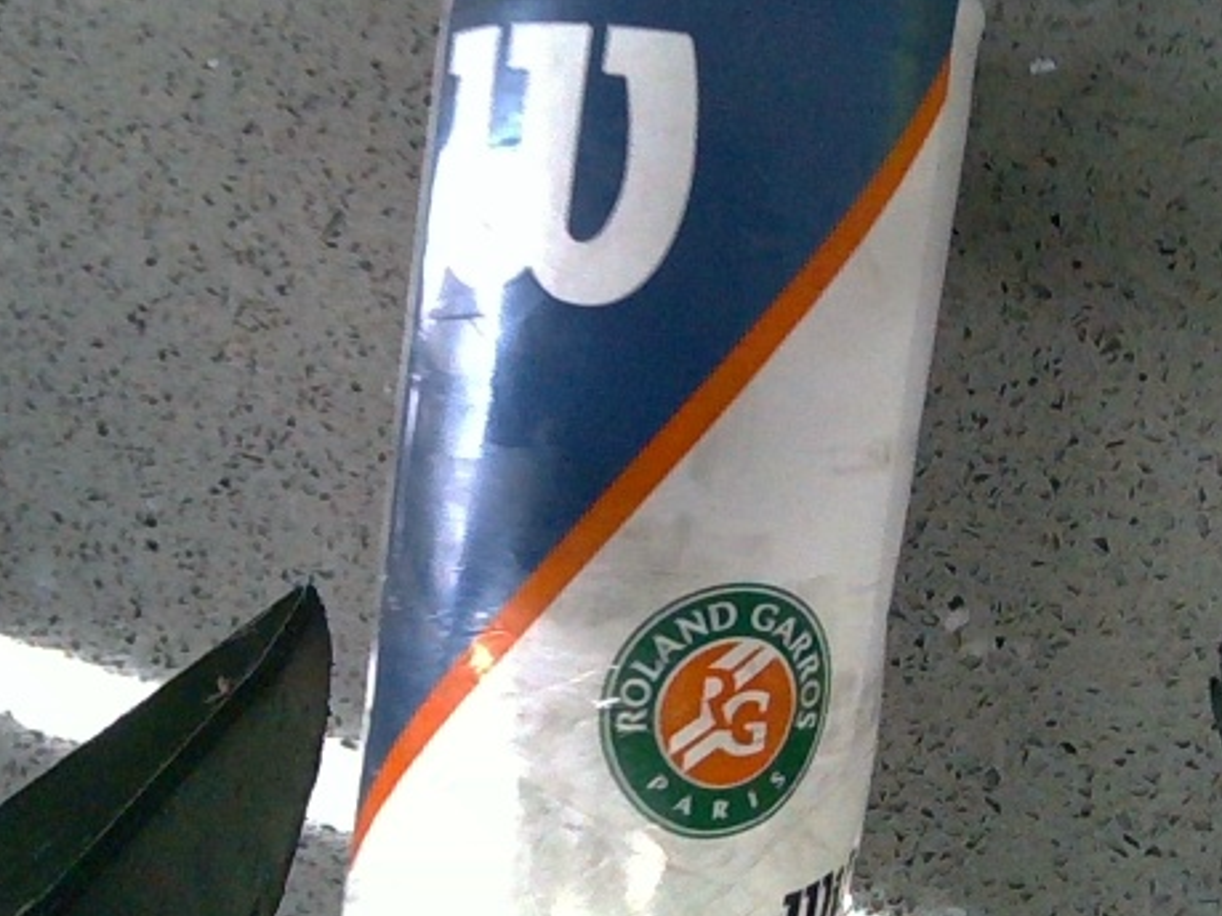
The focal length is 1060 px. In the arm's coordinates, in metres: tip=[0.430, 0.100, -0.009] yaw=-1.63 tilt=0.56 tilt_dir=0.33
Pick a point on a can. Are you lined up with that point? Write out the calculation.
Can: pixel (669, 483)
Going straight down, the gripper lands at: (775, 590)
Offset right in the picture: about -0.012 m
Offset up in the picture: about 0.011 m
Picture right, in the arm's axes = (cos(yaw), sin(yaw)) = (cos(-1.63), sin(-1.63)) = (-0.059, -0.998)
Picture up, in the arm's axes = (-sin(yaw), cos(yaw)) = (0.998, -0.059)
Move = offset right * picture right + offset up * picture up = -0.012 * (-0.059, -0.998) + 0.011 * (0.998, -0.059) = (0.012, 0.011) m
Goal = tip + move = (0.430, 0.100) + (0.012, 0.011) = (0.442, 0.111) m
Distance to move = sqrt(0.012^2 + 0.011^2) = 0.016 m
Lined up (within 0.02 m)? 0.016 < 0.02, so yes
